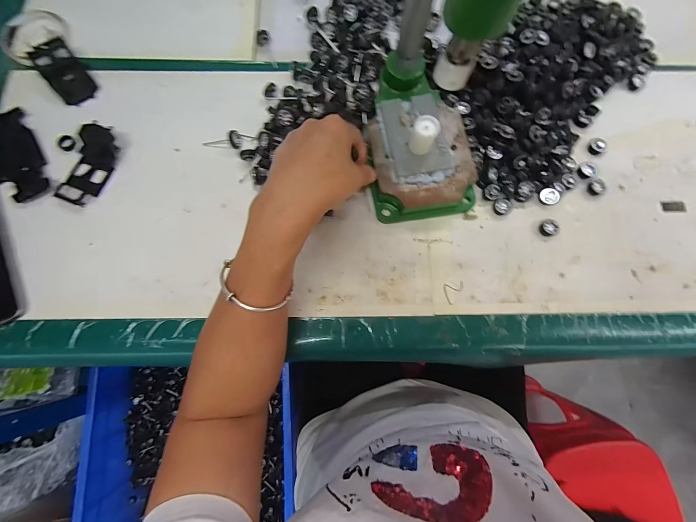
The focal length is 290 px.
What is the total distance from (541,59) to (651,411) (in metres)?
1.319

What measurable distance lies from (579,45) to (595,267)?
275mm

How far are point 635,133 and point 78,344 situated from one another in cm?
68.6

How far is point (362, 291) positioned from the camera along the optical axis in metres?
0.327

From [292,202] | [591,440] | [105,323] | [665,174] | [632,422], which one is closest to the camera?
[292,202]

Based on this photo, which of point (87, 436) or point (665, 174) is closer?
point (665, 174)

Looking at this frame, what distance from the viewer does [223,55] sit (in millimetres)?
395

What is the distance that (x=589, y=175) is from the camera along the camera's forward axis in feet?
1.152

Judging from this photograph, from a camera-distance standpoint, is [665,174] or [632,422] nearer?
[665,174]

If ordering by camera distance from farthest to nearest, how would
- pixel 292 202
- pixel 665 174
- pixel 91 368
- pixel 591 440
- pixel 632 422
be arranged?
1. pixel 632 422
2. pixel 91 368
3. pixel 591 440
4. pixel 665 174
5. pixel 292 202

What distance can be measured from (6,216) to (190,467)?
355 millimetres

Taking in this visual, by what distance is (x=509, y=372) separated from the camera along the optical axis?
557 millimetres

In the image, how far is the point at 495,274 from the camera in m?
0.333

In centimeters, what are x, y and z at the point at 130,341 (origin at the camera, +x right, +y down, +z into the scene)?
(-23.1, 8.6, 31.3)

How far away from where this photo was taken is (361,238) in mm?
342

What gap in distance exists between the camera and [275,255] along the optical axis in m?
0.225

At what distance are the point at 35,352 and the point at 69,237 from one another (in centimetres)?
12.7

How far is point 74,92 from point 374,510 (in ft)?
1.807

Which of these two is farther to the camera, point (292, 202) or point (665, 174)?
point (665, 174)

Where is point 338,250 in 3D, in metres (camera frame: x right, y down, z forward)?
(-0.010, -0.012, 0.340)

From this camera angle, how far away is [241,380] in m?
0.248

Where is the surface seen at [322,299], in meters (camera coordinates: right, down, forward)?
(-0.028, 0.043, 0.326)

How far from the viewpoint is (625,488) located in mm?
601
